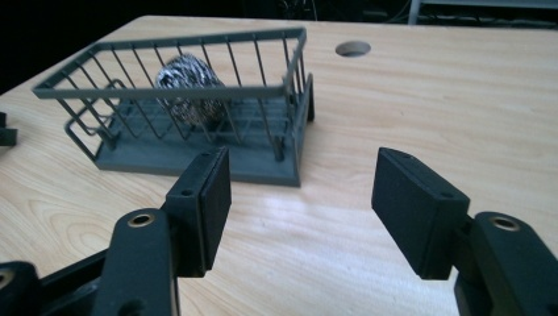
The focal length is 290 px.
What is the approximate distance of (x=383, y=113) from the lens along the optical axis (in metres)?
0.30

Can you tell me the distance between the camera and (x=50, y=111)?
43.3 centimetres

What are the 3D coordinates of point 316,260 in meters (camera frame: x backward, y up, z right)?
(-0.209, -0.075, 0.028)

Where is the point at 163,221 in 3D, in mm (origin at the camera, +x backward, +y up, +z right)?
(-66, -15, -26)

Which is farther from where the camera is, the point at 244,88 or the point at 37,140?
the point at 37,140

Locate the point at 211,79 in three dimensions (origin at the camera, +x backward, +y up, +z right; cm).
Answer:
(-23.3, 6.4, -5.5)

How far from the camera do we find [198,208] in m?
0.07

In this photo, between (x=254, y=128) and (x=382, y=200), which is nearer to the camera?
(x=382, y=200)

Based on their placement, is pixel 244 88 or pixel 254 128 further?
pixel 254 128

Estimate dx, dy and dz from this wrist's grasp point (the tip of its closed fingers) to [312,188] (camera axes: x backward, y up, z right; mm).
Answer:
(-140, -21, 21)

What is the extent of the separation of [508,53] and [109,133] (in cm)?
47.7

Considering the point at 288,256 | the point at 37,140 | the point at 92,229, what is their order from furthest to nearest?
the point at 37,140
the point at 92,229
the point at 288,256

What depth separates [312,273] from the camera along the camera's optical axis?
0.665ft

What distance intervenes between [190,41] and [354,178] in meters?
0.20

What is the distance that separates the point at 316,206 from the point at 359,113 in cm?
12.7

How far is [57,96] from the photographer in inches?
9.60

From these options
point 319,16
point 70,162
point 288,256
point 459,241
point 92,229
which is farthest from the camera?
point 319,16

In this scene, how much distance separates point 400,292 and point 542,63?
32.4 cm

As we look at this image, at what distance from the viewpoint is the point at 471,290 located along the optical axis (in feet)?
0.21

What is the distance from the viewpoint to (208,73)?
9.20 inches

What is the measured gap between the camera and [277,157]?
255 millimetres

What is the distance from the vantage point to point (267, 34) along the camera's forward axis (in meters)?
0.25

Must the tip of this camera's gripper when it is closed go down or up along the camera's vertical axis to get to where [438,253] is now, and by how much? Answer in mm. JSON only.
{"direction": "down", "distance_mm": 18}

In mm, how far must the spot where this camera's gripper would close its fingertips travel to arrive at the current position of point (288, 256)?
122

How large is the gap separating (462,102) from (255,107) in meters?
0.22

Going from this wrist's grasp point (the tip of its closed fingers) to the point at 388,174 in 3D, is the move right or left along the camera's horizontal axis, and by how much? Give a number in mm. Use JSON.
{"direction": "right", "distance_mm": 27}

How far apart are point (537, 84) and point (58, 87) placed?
2.221 ft
